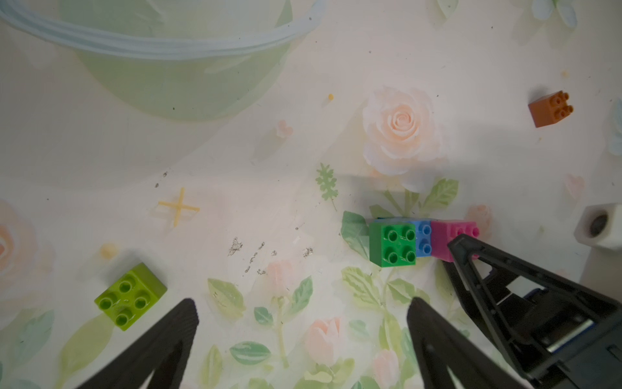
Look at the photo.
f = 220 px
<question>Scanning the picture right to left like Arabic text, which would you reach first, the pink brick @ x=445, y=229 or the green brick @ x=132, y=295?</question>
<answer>The pink brick</answer>
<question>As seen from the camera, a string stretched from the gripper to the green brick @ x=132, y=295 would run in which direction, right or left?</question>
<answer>Left</answer>
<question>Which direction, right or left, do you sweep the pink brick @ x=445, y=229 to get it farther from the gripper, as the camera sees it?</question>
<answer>Right</answer>
